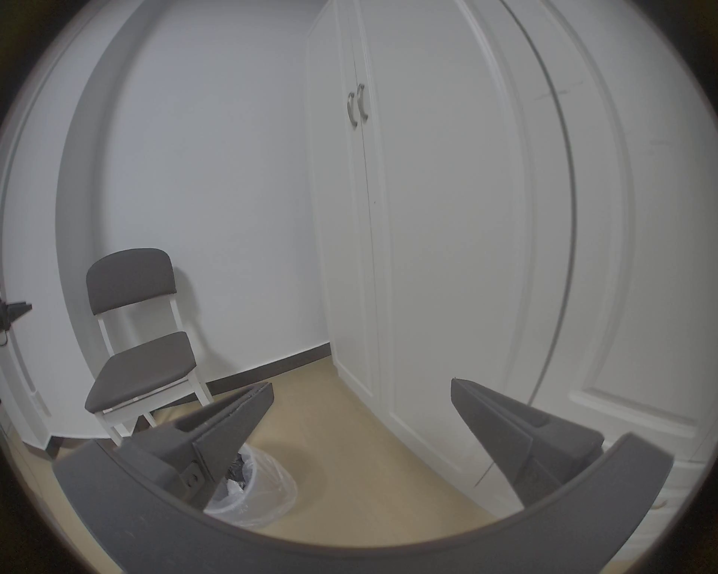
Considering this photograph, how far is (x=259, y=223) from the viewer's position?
842 mm

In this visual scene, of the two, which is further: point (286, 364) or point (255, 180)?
point (286, 364)

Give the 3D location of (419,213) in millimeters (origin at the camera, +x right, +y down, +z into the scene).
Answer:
(112, -138, 335)

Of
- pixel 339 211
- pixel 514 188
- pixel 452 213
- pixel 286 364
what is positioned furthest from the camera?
pixel 286 364

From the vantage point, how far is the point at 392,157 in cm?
34.8

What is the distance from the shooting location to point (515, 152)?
0.17 metres

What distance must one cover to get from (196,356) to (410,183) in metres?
1.13

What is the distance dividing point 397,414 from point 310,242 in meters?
0.88

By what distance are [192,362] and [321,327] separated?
30.03 inches

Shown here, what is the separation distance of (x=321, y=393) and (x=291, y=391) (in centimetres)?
16.0

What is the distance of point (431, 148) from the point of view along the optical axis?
27.1 cm

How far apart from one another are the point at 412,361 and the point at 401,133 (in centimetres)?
49.8

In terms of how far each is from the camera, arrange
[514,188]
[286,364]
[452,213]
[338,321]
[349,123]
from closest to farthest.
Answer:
[514,188], [452,213], [349,123], [338,321], [286,364]

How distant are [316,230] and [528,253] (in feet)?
2.35

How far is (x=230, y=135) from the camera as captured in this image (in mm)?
655

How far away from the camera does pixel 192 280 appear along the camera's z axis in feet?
2.33

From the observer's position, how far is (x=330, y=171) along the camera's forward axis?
571 millimetres

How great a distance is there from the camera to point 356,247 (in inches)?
21.33

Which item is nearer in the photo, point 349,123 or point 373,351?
point 349,123

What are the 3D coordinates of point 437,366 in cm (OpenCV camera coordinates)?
(16.7, 16.6, 37.4)

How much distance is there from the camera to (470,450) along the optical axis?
1.044 feet

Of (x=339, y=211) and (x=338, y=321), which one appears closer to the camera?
(x=339, y=211)

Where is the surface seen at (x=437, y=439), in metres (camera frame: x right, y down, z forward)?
(0.210, 0.404, 0.410)
